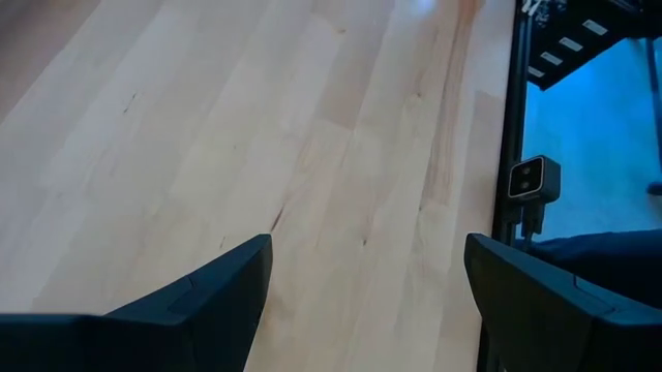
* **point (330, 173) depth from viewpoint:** 0.343 m
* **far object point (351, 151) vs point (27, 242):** point (351, 151)
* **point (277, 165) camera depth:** 0.329 m
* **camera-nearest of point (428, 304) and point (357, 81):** point (428, 304)
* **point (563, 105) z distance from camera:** 1.743 m
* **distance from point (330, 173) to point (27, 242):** 0.254 m
